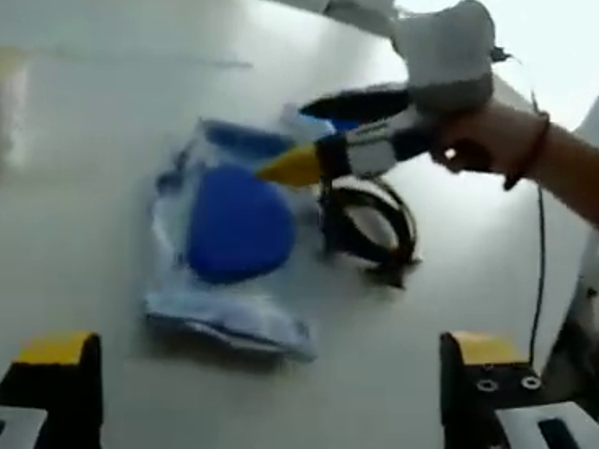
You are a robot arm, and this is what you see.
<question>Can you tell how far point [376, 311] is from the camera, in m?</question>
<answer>Approximately 0.257 m.</answer>
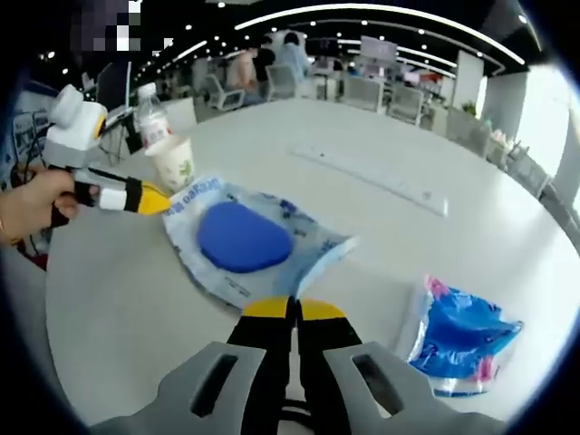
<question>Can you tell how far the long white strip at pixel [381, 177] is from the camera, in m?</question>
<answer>Approximately 0.291 m.</answer>
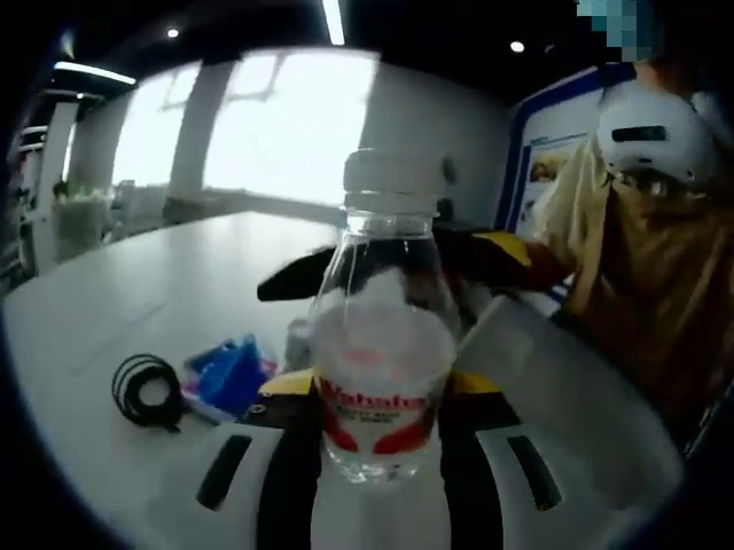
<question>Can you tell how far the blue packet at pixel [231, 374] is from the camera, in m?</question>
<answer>Approximately 0.235 m.</answer>
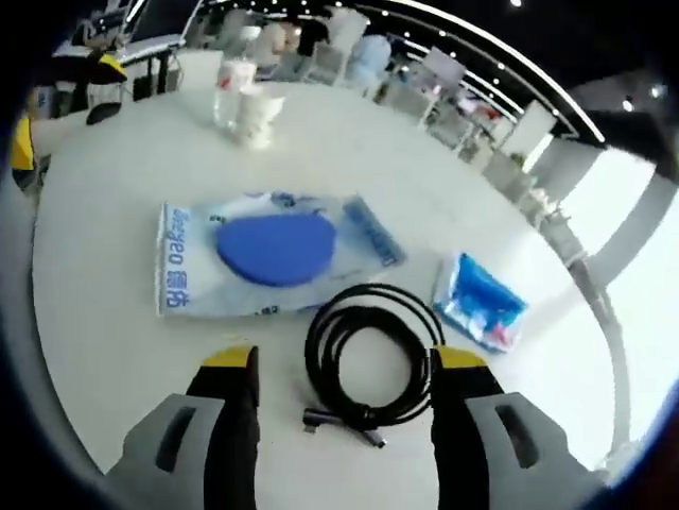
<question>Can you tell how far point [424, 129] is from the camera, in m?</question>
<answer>Approximately 2.113 m.</answer>
